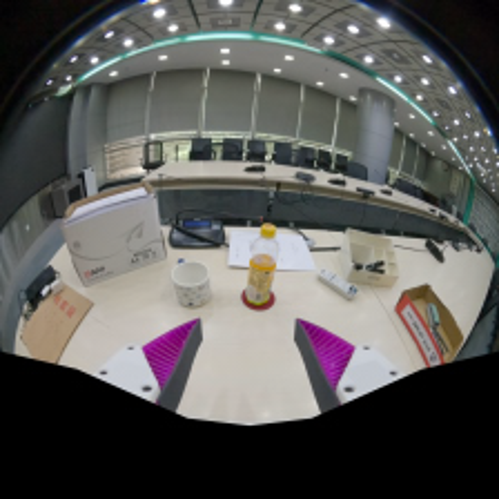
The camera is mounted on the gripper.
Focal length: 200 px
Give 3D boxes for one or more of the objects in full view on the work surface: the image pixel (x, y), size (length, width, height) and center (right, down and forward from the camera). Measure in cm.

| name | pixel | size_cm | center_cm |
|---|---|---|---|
| white patterned mug | [190, 281] | [9.5, 9.0, 8.1] | [-14.7, 9.3, 47.4] |

